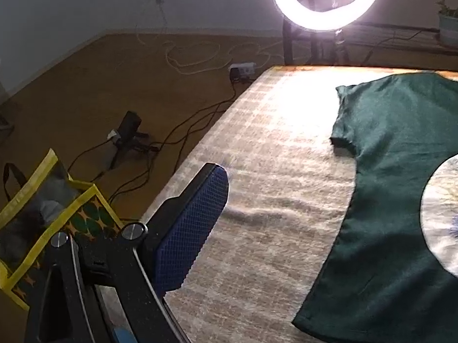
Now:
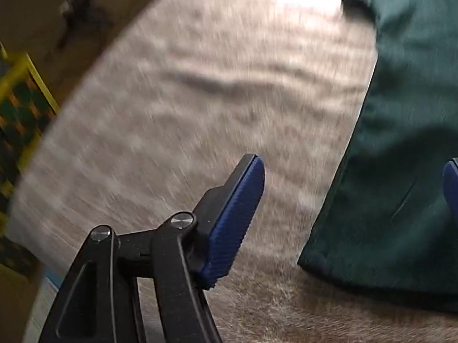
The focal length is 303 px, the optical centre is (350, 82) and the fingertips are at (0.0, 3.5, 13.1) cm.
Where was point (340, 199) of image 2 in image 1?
[321, 286]
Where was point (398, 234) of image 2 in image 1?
[358, 308]
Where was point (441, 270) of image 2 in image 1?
[387, 330]
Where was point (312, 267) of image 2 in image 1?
[300, 325]
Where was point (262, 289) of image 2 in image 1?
[271, 338]
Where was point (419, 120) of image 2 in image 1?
[382, 231]
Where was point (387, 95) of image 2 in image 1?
[359, 216]
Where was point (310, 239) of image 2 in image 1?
[300, 309]
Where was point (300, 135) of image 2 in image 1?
[298, 248]
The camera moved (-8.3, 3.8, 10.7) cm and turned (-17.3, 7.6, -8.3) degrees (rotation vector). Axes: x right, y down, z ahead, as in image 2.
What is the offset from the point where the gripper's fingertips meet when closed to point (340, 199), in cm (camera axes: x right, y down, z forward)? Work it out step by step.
In image 1: (321, 286)
Lens distortion: too large to triangulate
Estimated depth ~ 18.7 cm
Right of the camera ~ -0.7 cm
Down from the camera ~ 7.7 cm
Offset = (right, down, depth) - fingertips = (-0.7, 7.7, 18.7) - (0.0, 3.5, 13.1) = (-0.7, 4.2, 5.6) cm
Between the fingers? no
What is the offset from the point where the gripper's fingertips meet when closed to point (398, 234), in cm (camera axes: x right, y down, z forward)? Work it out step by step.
In image 1: (358, 308)
Lens distortion: too large to triangulate
Estimated depth ~ 17.3 cm
Right of the camera ~ 3.0 cm
Down from the camera ~ 9.7 cm
Offset = (right, down, depth) - fingertips = (3.0, 9.7, 17.3) - (0.0, 3.5, 13.1) = (3.0, 6.2, 4.2) cm
Between the fingers? no
